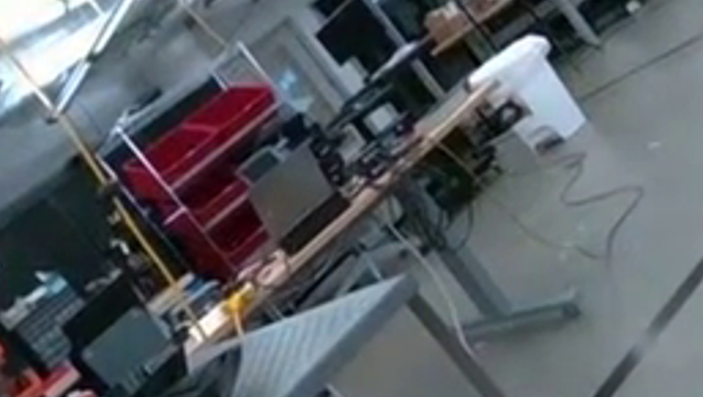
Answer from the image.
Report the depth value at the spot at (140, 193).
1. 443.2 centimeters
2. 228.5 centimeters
1

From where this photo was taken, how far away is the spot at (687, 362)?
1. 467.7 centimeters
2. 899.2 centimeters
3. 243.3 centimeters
3

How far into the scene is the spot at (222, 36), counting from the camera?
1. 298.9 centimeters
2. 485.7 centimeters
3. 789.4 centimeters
2

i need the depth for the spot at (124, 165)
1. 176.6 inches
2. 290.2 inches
1

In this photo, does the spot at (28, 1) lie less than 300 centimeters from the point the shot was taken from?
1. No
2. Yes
1

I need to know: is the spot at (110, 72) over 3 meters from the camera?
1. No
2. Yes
2

